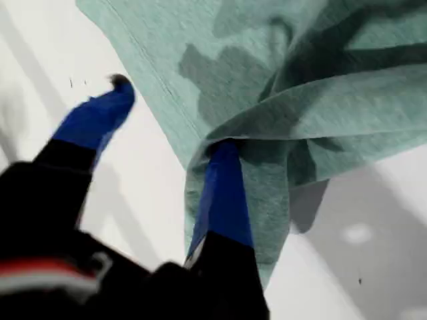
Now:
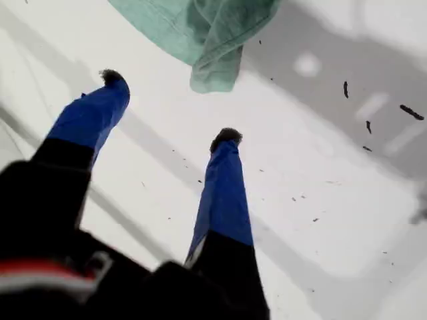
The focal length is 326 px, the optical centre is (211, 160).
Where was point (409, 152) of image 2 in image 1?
out of view
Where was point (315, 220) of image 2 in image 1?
out of view
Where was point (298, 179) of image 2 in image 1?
out of view
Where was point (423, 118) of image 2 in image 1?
out of view
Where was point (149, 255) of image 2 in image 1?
out of view
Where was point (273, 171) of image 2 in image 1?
out of view
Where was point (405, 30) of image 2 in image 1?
out of view
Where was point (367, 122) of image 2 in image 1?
out of view
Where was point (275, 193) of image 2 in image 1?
out of view
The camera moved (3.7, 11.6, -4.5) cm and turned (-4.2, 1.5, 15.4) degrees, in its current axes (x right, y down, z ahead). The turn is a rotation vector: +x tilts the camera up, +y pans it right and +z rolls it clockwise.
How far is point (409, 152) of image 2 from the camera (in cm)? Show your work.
In image 1: out of view, so can't triangulate
Depth ≈ 21.4 cm
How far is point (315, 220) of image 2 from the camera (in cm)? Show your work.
In image 1: out of view, so can't triangulate
Depth ≈ 28.0 cm
